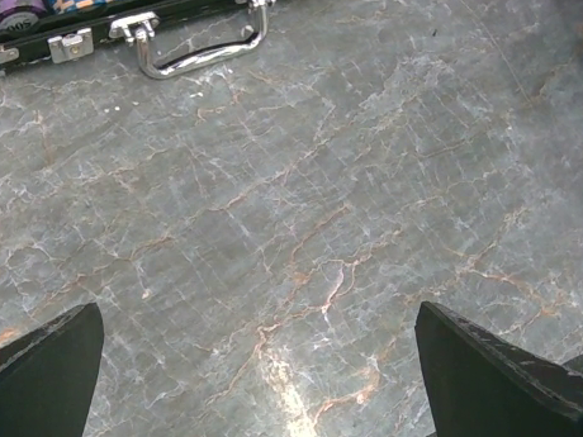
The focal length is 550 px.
Going by depth from the camera, is pixel x=24, y=186 the nearer one relative to pixel x=69, y=364?
no
Work out how far pixel x=84, y=98 is from pixel x=24, y=186.
7 centimeters
What depth would a depth sensor at the camera report for pixel x=134, y=208?
36 centimeters
Pixel x=22, y=153 further away than pixel x=448, y=422?
yes
How far away does pixel x=302, y=398 sit from the point where this was shot?
36 centimeters
For this image, determine the depth of pixel x=84, y=98.
38 centimeters
